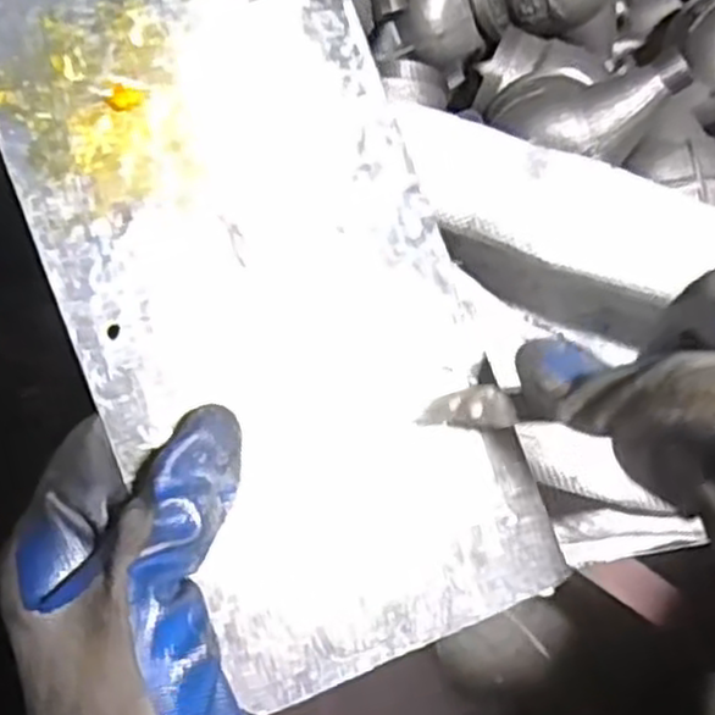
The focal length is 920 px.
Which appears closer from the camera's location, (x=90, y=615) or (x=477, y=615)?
(x=90, y=615)

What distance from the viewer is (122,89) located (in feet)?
0.90

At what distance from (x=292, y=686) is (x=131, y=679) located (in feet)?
0.19

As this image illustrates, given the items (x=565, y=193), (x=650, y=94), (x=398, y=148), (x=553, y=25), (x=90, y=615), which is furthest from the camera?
(x=553, y=25)

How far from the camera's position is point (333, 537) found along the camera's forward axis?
271mm

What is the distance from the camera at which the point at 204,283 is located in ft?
0.89

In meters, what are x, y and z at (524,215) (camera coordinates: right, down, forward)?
(0.073, -0.062, 0.424)

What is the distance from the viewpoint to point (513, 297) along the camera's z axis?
495 millimetres

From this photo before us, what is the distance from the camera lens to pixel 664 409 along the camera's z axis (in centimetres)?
22.8

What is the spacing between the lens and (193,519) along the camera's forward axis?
238 millimetres

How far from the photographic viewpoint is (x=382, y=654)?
268mm

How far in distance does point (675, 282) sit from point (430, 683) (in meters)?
0.21

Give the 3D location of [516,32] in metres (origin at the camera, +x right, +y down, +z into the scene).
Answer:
(0.103, -0.212, 0.641)

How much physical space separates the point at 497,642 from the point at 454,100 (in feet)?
1.45

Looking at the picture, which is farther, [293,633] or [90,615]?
[293,633]

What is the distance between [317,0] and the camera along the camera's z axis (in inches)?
11.84

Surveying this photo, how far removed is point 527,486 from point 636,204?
0.20m

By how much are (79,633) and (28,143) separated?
14.0cm

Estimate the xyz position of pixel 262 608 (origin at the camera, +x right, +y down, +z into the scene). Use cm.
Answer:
(-2.8, 7.3, 26.1)

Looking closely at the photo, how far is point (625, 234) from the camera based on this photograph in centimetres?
43.1

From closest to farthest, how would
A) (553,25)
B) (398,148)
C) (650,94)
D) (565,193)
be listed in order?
(398,148)
(565,193)
(650,94)
(553,25)

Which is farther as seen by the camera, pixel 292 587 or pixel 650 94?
pixel 650 94

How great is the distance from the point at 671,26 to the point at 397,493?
530 millimetres
